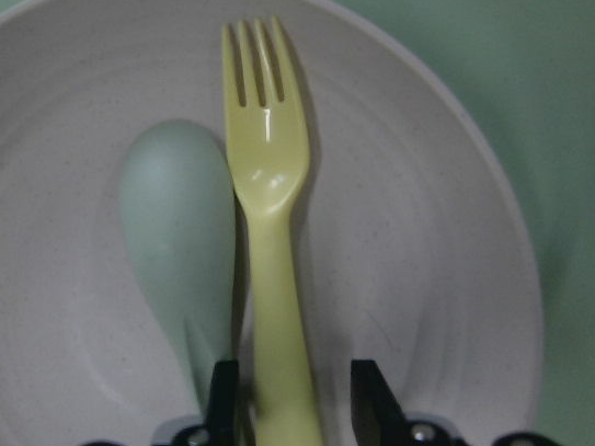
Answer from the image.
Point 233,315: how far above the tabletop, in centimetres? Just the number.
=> 0.0
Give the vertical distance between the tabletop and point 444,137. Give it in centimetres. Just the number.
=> 2.2
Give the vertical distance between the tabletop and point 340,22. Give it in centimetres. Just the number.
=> 2.6
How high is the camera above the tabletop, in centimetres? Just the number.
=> 16.1
